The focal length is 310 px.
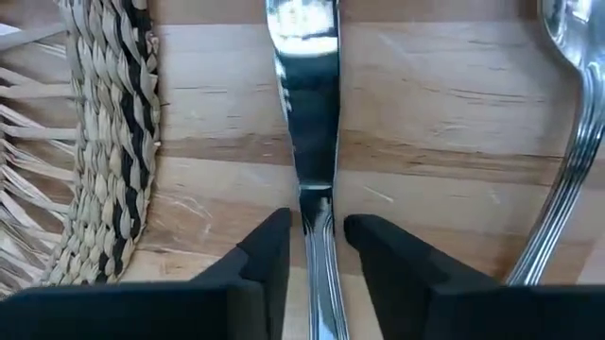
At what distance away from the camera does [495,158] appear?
9.2 cm

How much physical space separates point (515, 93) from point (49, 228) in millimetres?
187

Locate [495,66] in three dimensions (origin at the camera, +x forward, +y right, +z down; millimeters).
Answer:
(82, 52, -28)

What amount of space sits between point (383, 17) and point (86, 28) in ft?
0.298

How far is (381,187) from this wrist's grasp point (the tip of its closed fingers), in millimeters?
22

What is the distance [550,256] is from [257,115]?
0.106 meters

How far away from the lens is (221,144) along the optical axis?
0.109 meters

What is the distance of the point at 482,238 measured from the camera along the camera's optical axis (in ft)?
0.338

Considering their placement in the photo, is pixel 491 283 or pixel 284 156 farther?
pixel 284 156

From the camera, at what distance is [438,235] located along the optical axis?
0.348ft

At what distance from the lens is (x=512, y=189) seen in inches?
3.71

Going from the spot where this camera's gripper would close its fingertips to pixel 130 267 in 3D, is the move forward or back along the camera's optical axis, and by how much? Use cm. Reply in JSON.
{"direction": "forward", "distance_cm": 3.6}

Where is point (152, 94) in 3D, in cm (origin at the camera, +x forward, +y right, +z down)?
(10.3, -5.0, -2.6)

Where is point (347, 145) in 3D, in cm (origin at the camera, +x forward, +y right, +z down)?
(10.0, 1.5, -0.8)

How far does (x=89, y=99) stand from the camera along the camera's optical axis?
0.346 feet

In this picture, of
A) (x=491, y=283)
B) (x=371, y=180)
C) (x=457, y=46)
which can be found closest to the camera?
(x=491, y=283)

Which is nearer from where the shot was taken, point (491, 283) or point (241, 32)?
point (491, 283)

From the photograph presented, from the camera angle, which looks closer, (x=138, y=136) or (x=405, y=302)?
(x=405, y=302)

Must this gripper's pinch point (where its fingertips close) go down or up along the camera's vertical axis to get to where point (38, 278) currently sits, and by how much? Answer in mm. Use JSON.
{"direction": "down", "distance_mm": 35}

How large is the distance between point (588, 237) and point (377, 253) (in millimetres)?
70

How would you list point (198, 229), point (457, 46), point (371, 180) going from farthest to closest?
1. point (198, 229)
2. point (371, 180)
3. point (457, 46)

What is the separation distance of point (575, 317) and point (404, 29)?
7.4cm

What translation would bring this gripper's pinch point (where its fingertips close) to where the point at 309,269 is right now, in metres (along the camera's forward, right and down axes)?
(0.007, -0.008, 0.019)

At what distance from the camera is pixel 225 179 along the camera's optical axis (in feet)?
0.378

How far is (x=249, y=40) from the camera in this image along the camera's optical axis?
0.093 meters

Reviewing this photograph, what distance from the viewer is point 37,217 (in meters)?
0.136

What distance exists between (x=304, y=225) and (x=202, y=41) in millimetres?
69
